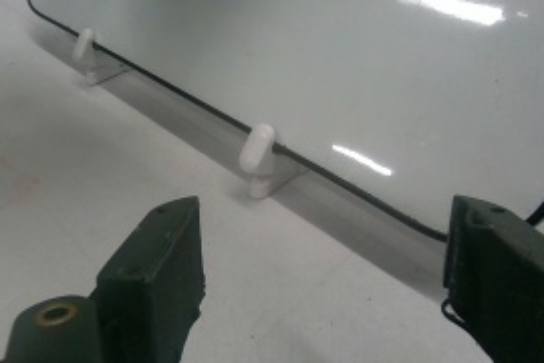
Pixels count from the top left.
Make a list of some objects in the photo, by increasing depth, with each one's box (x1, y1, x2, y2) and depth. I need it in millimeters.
- white plastic holder: [240, 125, 302, 200]; 196 mm
- white plastic holder: [73, 28, 129, 87]; 291 mm

